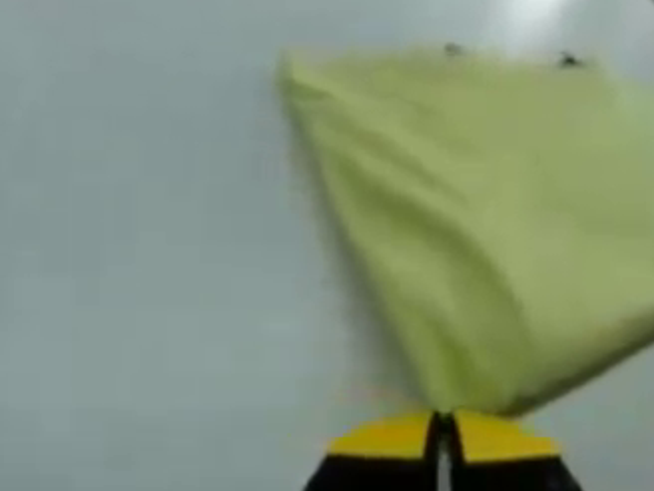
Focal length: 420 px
From the lens, the spot at pixel [425, 290] is about 15.3 centimeters away.
From the lens, the yellow garment at [533, 216] is about 18.5 centimeters away.
From the lens, the spot at pixel [284, 428] is about 13.0 centimeters away.
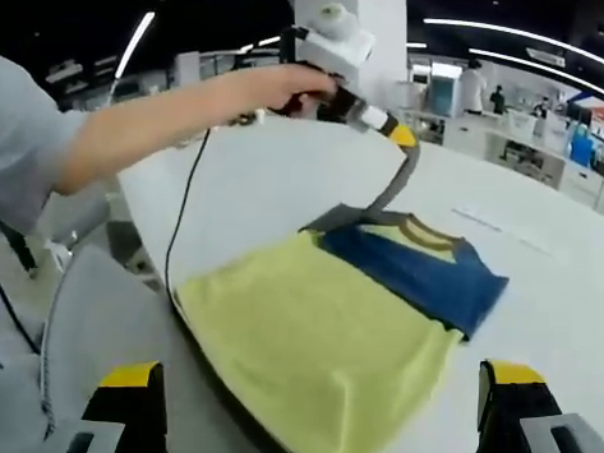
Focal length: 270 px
From the lens, the strip at [498, 229] is about 48.0 centimeters away.
From the lens, the spot at pixel [156, 183] is about 82.7 centimeters away.
From the lens, the yellow garment at [313, 355] is about 27.4 centimeters away.
